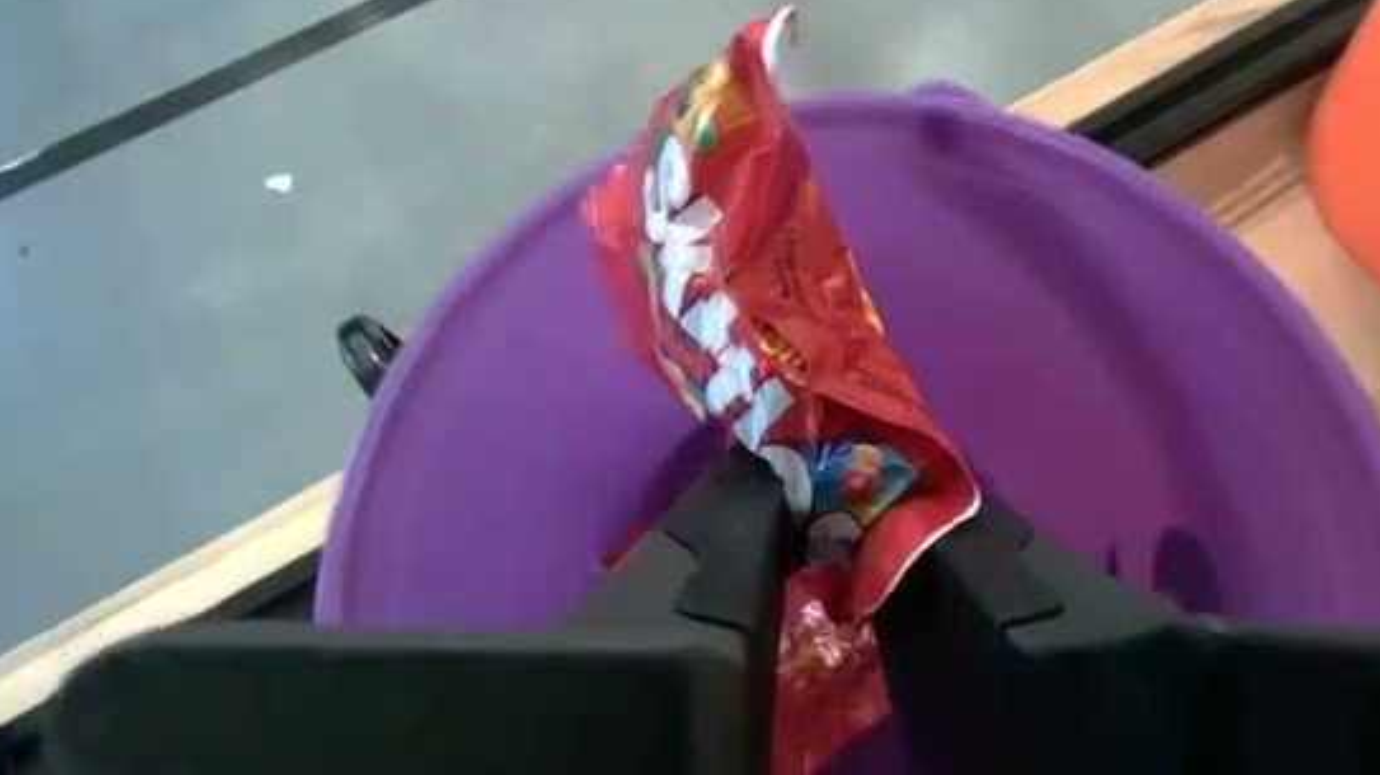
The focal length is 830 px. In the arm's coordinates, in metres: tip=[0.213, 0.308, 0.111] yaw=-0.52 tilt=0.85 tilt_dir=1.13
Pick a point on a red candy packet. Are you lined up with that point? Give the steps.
Red candy packet: at (745, 293)
Where the gripper would land if lowered vertically: (831, 468)
Offset right in the image ≈ -0.008 m
Offset up in the image ≈ 0.010 m
Image right, in the arm's axes = (cos(yaw), sin(yaw)) = (cos(-0.52), sin(-0.52)) = (0.868, -0.497)
Image up, in the arm's axes = (-sin(yaw), cos(yaw)) = (0.497, 0.868)
Move = offset right × image right + offset up × image up = -0.008 × (0.868, -0.497) + 0.010 × (0.497, 0.868) = (-0.002, 0.013) m
Goal = tip + move = (0.213, 0.308) + (-0.002, 0.013) = (0.211, 0.321) m
Distance to move = √((-0.002)² + 0.013²) = 0.013 m
Lined up (within 0.02 m)? 0.013 < 0.02, so yes
